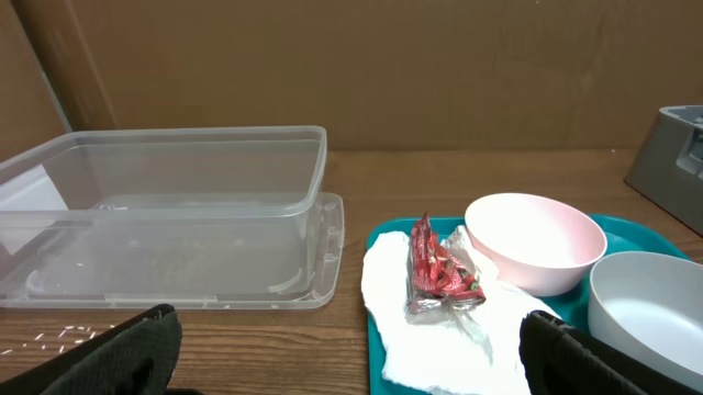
Prompt: Would the gripper still be short of the red snack wrapper after advancing 20cm in the direction it points?
Response: no

Prompt: Ignoring left-right and up-down, how far ahead of the fingers along the gripper's axis is the white napkin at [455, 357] in centimetres? Answer in a sentence.
Response: The white napkin is 10.8cm ahead.

Prompt: Would lining up on the red snack wrapper mean heading right?
Response: yes

Prompt: What translation, sideways and vertical only, points the jaws at the white napkin in centimetres? Answer in a sentence.
Response: The offset is 7.4cm right and 14.2cm down.

